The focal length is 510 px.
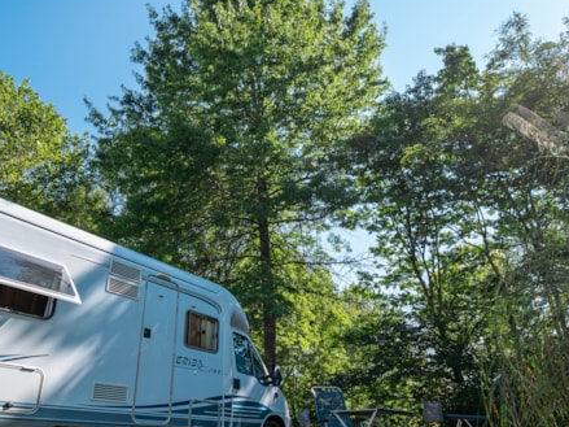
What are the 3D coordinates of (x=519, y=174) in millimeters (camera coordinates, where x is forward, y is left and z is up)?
(9442, -4071, 677)

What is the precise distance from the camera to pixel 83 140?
19.0 meters

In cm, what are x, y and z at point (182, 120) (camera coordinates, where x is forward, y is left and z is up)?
(1062, 215, 195)

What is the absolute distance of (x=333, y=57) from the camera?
12.5m

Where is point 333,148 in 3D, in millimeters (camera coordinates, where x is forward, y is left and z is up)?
(12376, -1138, 1534)

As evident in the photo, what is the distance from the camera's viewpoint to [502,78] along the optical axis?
36.0 ft

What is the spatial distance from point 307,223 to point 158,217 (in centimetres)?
376

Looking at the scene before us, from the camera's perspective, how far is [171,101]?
1146cm

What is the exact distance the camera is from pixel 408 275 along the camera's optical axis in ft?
44.4

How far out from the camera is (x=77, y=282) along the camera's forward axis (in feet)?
18.5

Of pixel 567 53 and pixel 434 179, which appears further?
pixel 434 179

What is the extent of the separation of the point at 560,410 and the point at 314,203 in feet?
29.8

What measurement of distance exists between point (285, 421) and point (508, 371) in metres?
7.05

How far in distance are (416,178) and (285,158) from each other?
10.4ft

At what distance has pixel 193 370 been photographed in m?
7.00

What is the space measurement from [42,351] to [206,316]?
2.77m

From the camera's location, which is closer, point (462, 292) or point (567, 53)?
point (567, 53)

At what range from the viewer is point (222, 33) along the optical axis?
11624 millimetres

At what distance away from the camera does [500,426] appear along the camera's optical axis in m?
2.56

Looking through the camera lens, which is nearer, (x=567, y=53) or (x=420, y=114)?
(x=567, y=53)

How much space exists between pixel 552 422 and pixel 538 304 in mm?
524
